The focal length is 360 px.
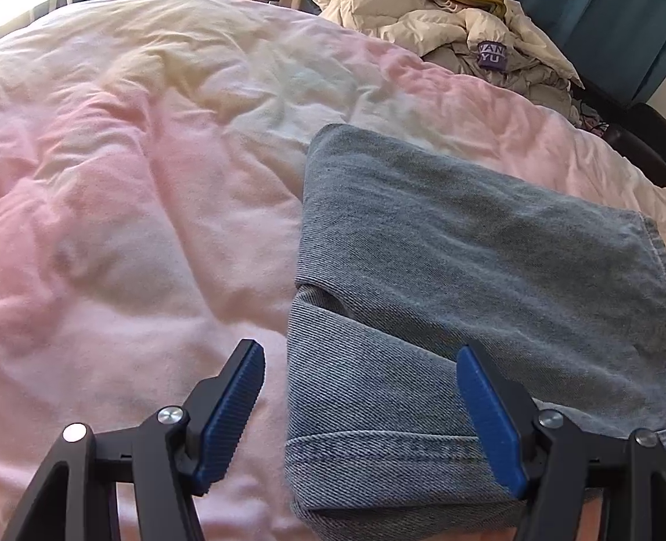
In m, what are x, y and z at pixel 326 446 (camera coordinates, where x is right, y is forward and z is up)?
(-0.003, 0.100, -0.054)

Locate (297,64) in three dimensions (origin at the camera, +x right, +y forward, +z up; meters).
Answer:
(-0.041, 0.323, 0.212)

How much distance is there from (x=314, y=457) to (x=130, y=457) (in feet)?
0.18

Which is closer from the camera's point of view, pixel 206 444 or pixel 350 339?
pixel 206 444

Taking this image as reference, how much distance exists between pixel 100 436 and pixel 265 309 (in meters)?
0.12

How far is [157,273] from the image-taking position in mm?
167

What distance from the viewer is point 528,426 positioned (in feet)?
0.22

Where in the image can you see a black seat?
[655,144]

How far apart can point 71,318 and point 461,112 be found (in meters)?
0.42

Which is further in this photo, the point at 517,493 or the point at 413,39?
the point at 413,39

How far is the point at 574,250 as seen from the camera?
190mm

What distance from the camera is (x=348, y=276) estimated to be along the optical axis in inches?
5.92

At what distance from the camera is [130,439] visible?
71 millimetres

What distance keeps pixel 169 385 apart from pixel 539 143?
49.0 centimetres

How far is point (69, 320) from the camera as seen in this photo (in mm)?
136

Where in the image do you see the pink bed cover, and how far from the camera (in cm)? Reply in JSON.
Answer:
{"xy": [98, 207], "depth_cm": 16.7}

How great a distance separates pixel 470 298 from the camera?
6.30 inches

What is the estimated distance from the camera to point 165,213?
0.641 ft
